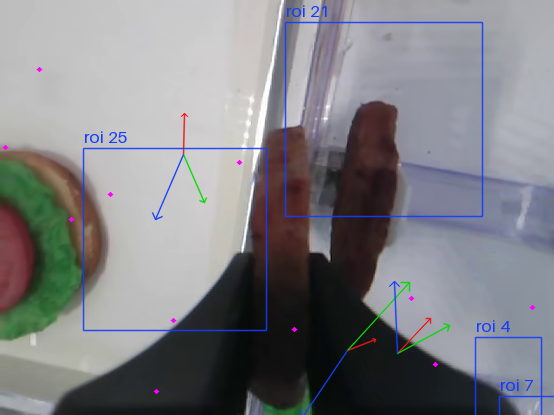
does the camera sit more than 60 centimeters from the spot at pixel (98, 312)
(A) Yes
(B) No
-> (B)
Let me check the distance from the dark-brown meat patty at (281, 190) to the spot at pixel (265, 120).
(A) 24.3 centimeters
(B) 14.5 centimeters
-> (B)
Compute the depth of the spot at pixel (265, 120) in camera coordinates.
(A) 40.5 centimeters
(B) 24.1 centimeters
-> (B)
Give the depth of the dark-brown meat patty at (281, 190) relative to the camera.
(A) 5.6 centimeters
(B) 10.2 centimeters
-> (B)
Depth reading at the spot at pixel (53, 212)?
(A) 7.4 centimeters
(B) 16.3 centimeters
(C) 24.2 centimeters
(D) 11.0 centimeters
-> (C)
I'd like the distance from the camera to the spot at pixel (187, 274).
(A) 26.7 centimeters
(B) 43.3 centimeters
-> (A)
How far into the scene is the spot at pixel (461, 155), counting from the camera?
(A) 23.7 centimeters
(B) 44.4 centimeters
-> (A)
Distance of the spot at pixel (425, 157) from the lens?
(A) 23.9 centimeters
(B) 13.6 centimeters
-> (A)
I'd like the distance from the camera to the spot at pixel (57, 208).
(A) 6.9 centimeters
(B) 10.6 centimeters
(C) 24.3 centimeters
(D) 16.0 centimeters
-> (C)
